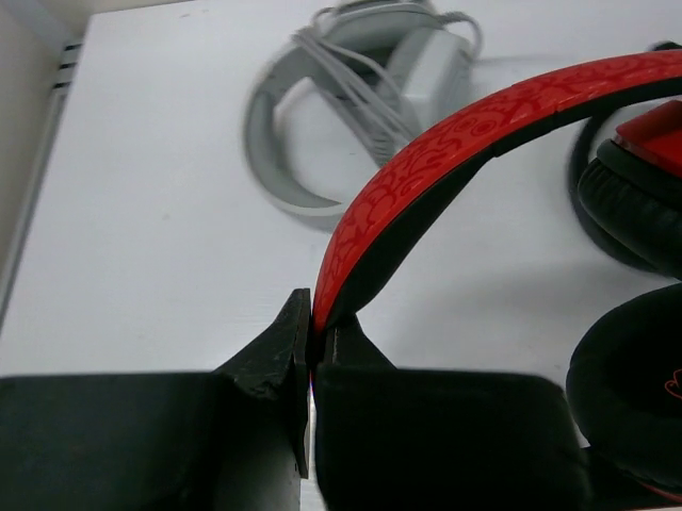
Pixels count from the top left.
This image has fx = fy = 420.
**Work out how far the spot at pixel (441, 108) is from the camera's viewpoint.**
30.1 cm.

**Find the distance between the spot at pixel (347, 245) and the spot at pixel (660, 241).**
Looks like 7.6 cm.

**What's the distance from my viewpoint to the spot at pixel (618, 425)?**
It's roughly 14.6 cm from the lens.

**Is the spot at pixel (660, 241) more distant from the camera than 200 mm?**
No

